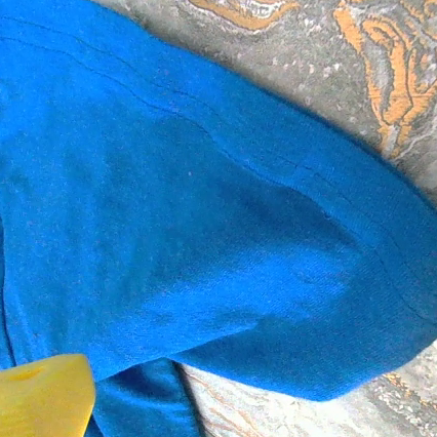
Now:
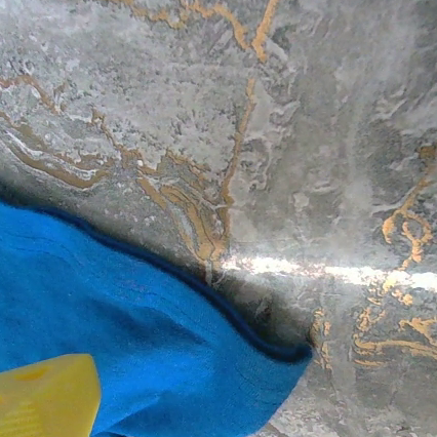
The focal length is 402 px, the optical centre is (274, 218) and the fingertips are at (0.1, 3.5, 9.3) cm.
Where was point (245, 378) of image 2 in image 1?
[401, 290]
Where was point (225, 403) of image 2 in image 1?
[355, 329]
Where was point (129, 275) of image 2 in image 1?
[287, 136]
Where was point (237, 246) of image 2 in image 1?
out of view
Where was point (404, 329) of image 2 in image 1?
out of view
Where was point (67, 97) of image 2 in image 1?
out of view
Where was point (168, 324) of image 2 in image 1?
[311, 213]
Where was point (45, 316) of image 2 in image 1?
[152, 199]
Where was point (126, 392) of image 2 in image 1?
[225, 304]
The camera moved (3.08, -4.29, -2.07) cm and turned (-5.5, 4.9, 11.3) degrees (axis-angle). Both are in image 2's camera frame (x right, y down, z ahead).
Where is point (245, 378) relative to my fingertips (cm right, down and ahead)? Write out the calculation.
Match in image 1: (401, 290)
Lens distortion: small
Corrected for the turn = (401, 290) rotated by (5.5, -4.9, -11.3) degrees = (371, 228)
Shift in y = 228 - 378 = -150 px
Pixels from centre = 228 - 218 = 10 px
Depth = (focal length * move down - pixels from centre * move ahead) / shift = (402 * (-4.29) - 10 * (-2.07)) / (-150) = (-1724.58 - (-20.7)) / (-150) = -1703.88 / (-150) = 11.4 cm
Right of the camera = (x - centre x) * depth / focal length = (245 - 274) * 11.4 / 402 = -0.8 cm
Down from the camera = (y - centre y) * depth / focal length = (378 - 218) * 11.4 / 402 = 4.5 cm
Offset = (right, down, depth) - fingertips = (-0.8, 4.5, 11.4) - (0.1, 3.5, 9.3) = (-0.9, 1.0, 2.1) cm
Between the fingers? maybe
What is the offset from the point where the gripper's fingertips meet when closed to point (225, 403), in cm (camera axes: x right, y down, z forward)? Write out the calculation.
Match in image 1: (355, 329)
Lens distortion: small
Corrected for the turn = (355, 329) rotated by (5.5, -4.9, -11.3) degrees = (334, 273)
Shift in y = 273 - 403 = -130 px
Pixels from centre = 273 - 218 = 55 px
Depth = (focal length * move down - pixels from centre * move ahead) / shift = (402 * (-4.29) - 55 * (-2.07)) / (-130) = (-1724.58 - (-113.85)) / (-130) = -1610.73 / (-130) = 12.4 cm
Right of the camera = (x - centre x) * depth / focal length = (225 - 274) * 12.4 / 402 = -1.5 cm
Down from the camera = (y - centre y) * depth / focal length = (403 - 218) * 12.4 / 402 = 5.7 cm
Offset = (right, down, depth) - fingertips = (-1.5, 5.7, 12.4) - (0.1, 3.5, 9.3) = (-1.6, 2.2, 3.1) cm
Between the fingers? no
